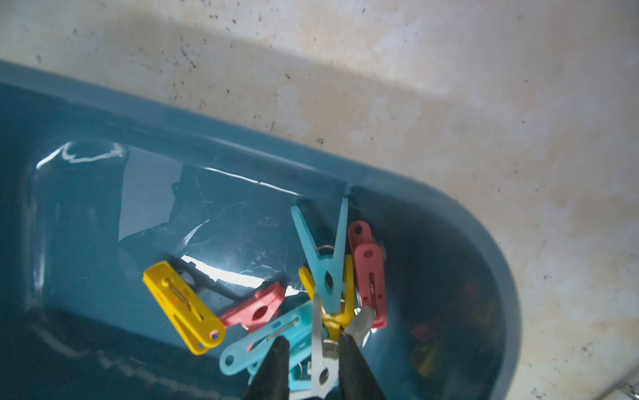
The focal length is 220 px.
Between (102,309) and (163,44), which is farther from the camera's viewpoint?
(102,309)

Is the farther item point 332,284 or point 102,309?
point 102,309

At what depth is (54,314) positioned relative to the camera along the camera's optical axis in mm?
143

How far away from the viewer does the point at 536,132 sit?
0.115 m

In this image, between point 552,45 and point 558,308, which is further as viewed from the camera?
point 558,308

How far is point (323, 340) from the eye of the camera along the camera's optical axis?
0.390 feet

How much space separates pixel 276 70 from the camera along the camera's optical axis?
117mm

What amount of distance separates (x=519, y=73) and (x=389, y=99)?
0.210ft

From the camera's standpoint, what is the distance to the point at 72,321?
145 mm

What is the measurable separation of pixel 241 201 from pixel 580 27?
0.186m

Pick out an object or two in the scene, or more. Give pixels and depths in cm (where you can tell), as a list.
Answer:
- storage box (242, 149)
- grey clothespin (323, 367): 11.7 cm
- clothespins (183, 305): 12.3 cm

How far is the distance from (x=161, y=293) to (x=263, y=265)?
0.055m

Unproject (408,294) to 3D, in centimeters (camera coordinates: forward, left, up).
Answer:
(12.6, -5.2, -4.4)

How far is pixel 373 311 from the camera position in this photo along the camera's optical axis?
0.389ft

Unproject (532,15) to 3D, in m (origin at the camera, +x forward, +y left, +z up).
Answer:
(0.107, -0.104, 0.087)

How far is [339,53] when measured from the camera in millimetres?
114

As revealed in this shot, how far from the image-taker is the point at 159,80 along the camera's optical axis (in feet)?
0.395

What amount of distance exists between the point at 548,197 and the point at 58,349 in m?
0.302
